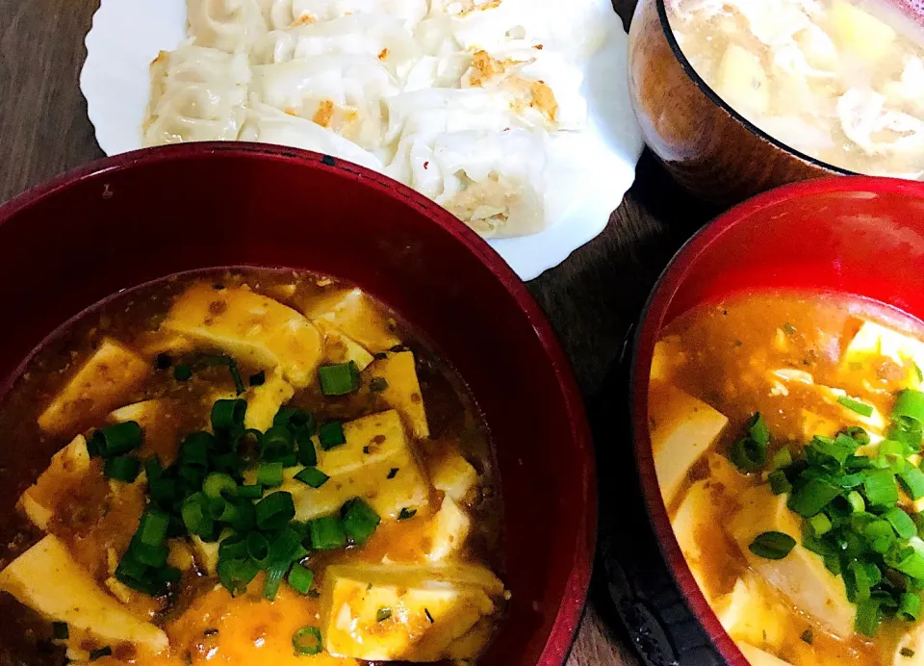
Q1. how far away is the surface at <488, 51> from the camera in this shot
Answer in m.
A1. Approximately 0.414 meters.

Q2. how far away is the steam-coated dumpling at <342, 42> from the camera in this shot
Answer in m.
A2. Approximately 0.407 meters.

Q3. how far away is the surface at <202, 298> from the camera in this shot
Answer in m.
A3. Approximately 0.321 meters.

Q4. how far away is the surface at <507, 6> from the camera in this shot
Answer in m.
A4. Approximately 0.420 meters.

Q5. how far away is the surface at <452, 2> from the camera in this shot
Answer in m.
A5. Approximately 0.420 meters.

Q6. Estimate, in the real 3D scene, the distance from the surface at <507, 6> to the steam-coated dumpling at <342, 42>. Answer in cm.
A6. Approximately 6.5 centimeters.

